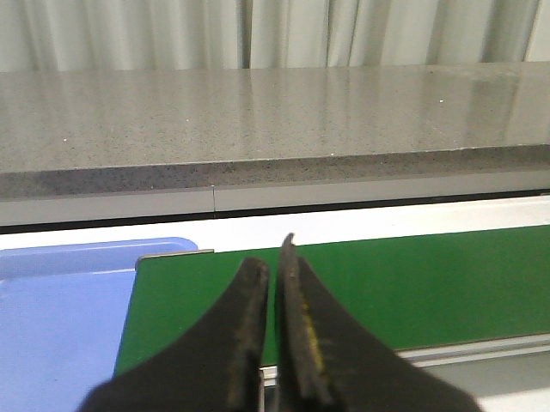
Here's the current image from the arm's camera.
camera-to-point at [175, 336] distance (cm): 35
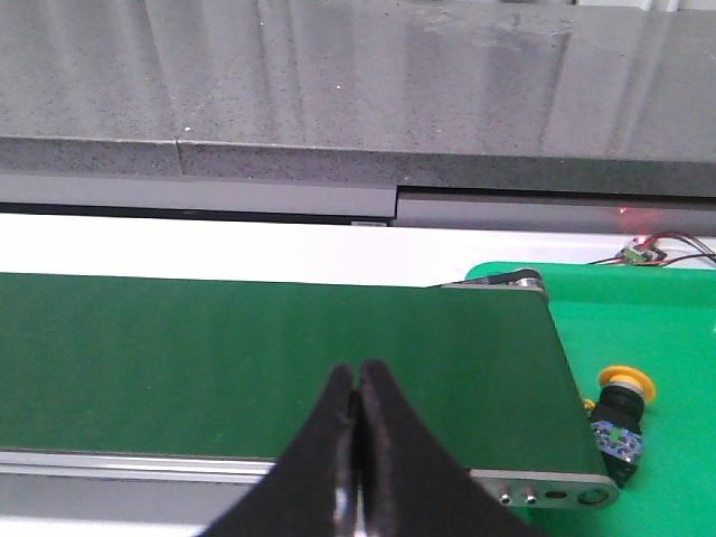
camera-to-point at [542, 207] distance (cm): 60
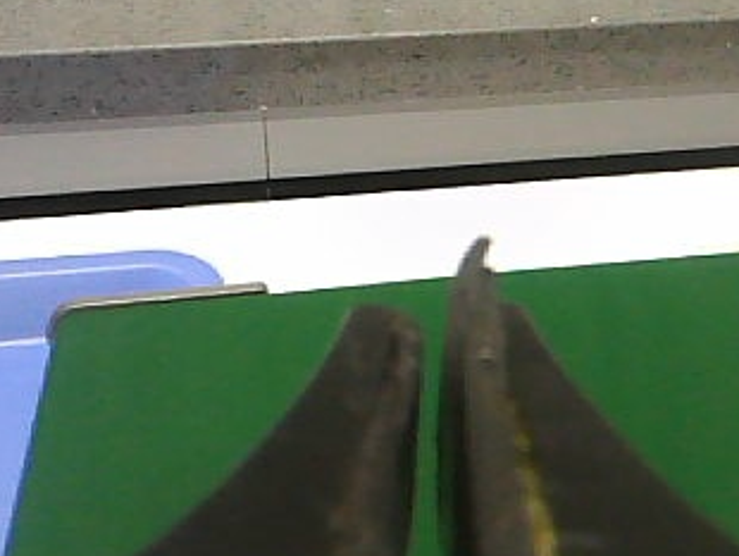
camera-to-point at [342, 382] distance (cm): 9
